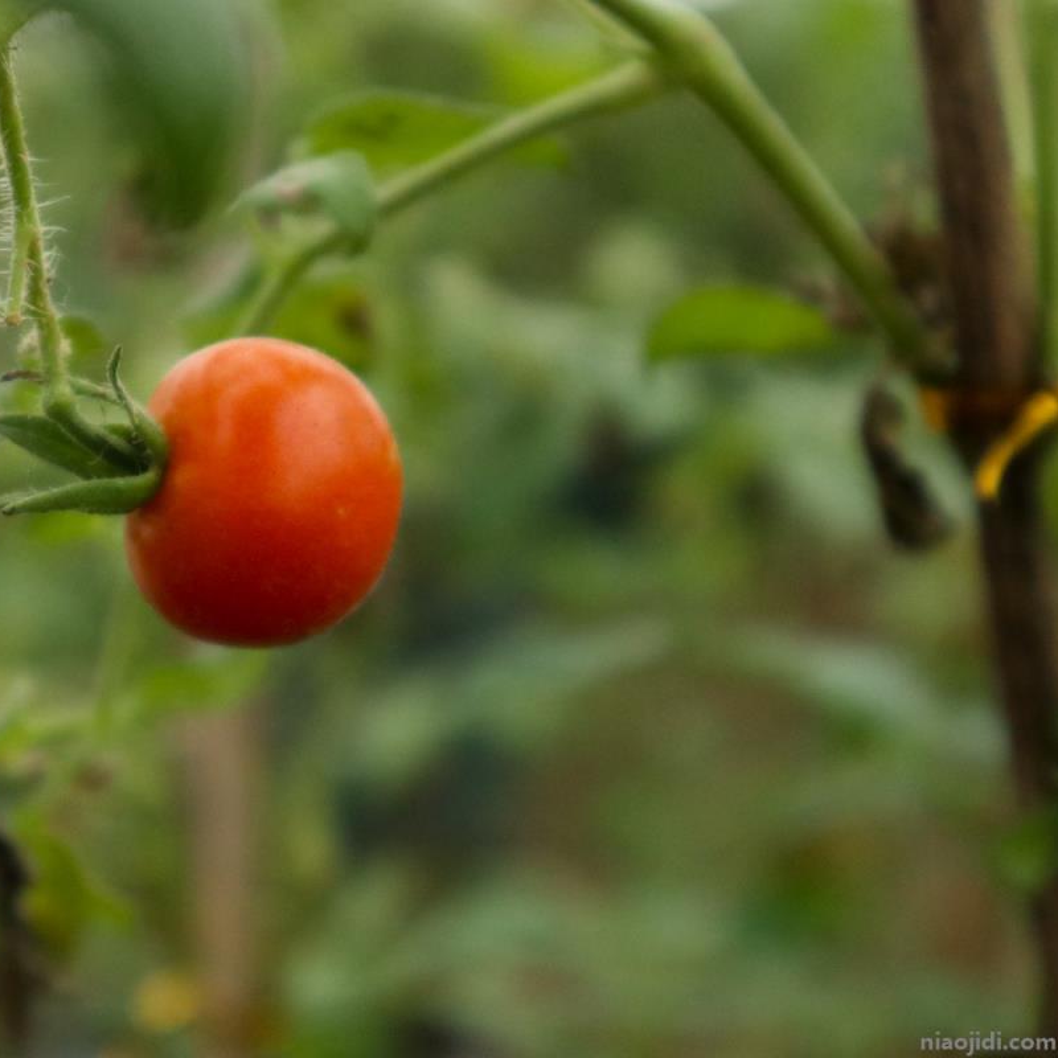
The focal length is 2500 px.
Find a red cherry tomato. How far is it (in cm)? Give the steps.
Position in the image: (266, 493)
Endpoints: (238, 643), (292, 344)
Size in pixels = sqrt((292 - 238)^2 + (643 - 344)^2) = 304 px
True size: about 2.6 cm
Depth = focal length * true size / size in pixels = 2500 * 2.6 / 304 = 21.4 cm
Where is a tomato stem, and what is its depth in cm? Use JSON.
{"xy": [41, 270], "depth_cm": 20.2}
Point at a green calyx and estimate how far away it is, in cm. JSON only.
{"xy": [83, 451], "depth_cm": 21.2}
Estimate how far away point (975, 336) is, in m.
0.260
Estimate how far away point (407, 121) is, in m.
0.265
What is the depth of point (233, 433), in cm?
21.5
